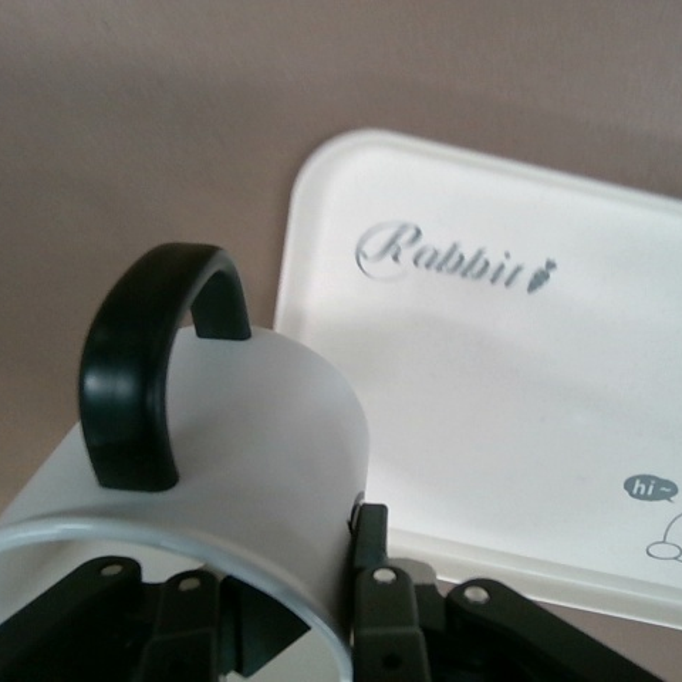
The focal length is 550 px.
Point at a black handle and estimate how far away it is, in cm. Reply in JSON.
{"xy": [178, 277], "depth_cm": 11.4}
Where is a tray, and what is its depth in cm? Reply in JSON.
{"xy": [588, 365], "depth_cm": 25.7}
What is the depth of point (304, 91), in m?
0.222
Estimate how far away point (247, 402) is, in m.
0.142
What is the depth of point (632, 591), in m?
0.310
